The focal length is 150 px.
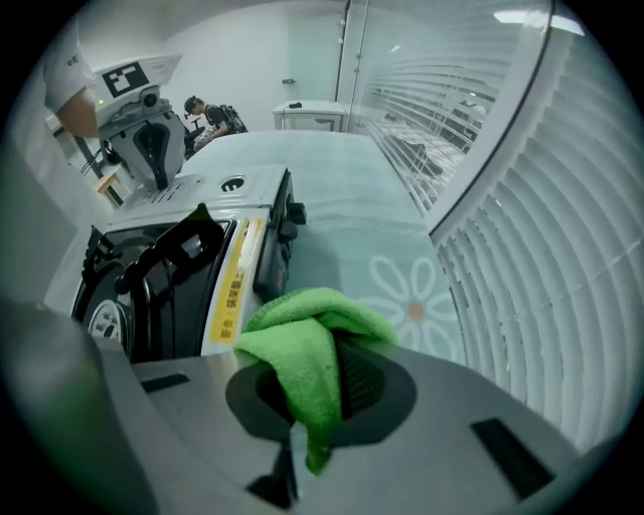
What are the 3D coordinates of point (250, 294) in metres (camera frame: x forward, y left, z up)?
(0.078, 0.041, -0.020)

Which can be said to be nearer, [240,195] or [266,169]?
[240,195]

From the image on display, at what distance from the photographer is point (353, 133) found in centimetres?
87.8

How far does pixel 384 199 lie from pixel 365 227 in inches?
3.52

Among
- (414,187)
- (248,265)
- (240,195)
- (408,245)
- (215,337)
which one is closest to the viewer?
(215,337)

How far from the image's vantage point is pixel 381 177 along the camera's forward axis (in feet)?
0.986

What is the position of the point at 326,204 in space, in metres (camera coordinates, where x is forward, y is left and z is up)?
(0.236, -0.004, 0.085)

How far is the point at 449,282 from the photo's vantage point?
0.626 feet

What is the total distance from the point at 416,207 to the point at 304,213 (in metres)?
0.230

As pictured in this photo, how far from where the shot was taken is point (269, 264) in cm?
9.1

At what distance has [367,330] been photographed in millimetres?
99

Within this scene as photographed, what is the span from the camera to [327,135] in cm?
42.9

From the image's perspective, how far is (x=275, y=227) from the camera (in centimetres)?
10.5

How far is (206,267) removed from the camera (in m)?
0.081

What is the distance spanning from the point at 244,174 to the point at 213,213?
0.058m

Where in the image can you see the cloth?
[302, 347]

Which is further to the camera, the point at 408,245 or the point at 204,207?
the point at 408,245

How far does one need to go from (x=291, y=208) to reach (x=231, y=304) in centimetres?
10.0
